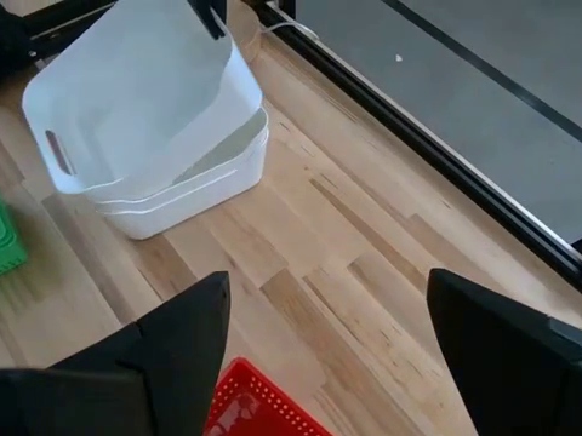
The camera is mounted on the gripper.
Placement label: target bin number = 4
Input: Guess how far point [10, 164] is from the lens. (Unit: metres) No need to be exact.
Output: The depth is 0.49 m.
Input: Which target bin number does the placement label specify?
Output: Bin number 4.
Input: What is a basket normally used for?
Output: A basket is normally used for holding, storing or carrying items.
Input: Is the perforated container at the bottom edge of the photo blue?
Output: No, it is red.
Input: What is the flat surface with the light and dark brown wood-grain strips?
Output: It is a wooden tabletop or work surface.
